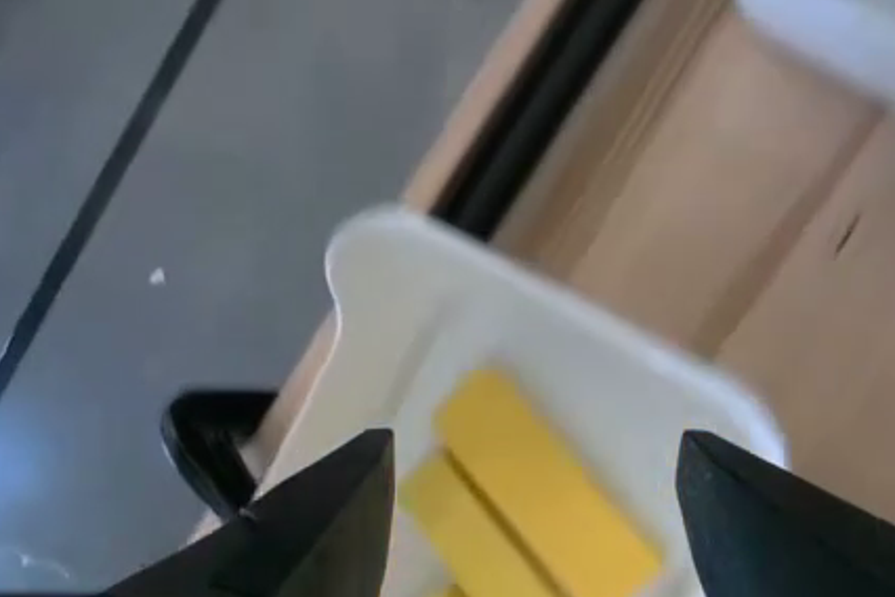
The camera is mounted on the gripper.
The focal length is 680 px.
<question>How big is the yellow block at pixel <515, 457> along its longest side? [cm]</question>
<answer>9.2 cm</answer>
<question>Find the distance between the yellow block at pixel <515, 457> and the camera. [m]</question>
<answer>0.239 m</answer>
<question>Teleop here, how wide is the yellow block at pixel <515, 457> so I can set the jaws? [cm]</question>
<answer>3.3 cm</answer>
